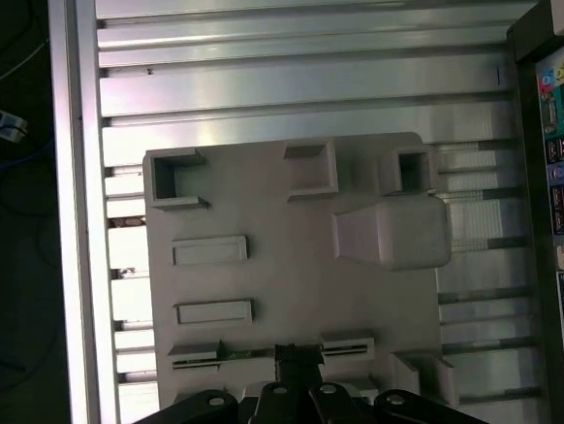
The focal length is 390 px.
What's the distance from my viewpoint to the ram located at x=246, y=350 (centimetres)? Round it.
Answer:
29 centimetres
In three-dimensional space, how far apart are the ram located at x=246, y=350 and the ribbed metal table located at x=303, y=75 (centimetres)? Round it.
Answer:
22 centimetres
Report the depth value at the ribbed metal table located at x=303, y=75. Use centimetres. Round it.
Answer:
31 centimetres
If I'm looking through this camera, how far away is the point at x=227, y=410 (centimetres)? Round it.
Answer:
11 centimetres
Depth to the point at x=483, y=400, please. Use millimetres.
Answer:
301 millimetres
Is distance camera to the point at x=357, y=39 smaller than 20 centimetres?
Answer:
no
